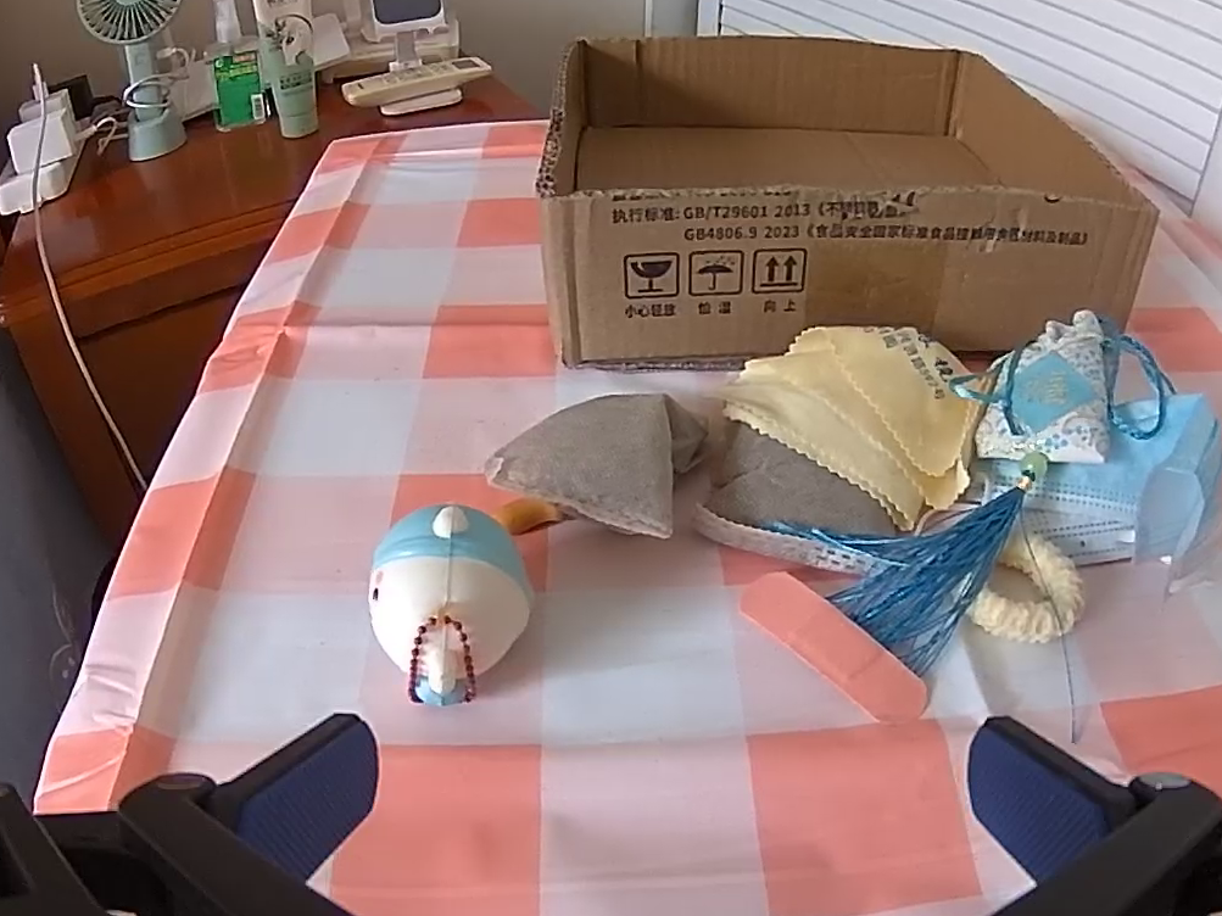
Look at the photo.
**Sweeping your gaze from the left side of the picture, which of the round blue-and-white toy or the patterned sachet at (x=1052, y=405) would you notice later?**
the patterned sachet

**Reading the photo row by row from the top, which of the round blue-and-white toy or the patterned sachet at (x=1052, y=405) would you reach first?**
the patterned sachet

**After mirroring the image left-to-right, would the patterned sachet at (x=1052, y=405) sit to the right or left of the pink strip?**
left

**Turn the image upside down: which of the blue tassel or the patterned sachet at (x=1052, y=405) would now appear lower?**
the patterned sachet

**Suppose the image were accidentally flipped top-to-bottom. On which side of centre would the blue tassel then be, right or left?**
right

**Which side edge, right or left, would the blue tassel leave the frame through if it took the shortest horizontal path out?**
right

